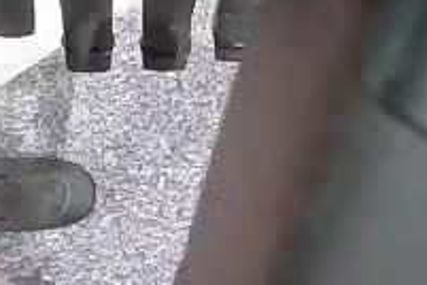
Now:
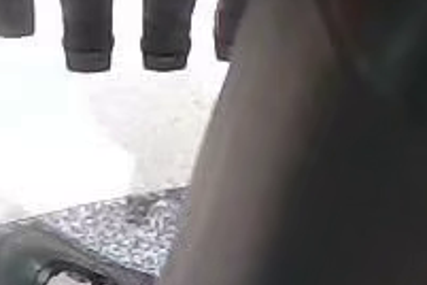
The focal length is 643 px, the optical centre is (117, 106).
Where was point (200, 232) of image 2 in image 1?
on the gripper
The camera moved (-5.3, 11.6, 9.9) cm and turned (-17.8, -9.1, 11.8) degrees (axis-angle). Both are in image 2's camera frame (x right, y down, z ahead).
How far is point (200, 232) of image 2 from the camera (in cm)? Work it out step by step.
Same point in image 1: it moves with the camera, so can't triangulate
Estimated depth: about 7.4 cm
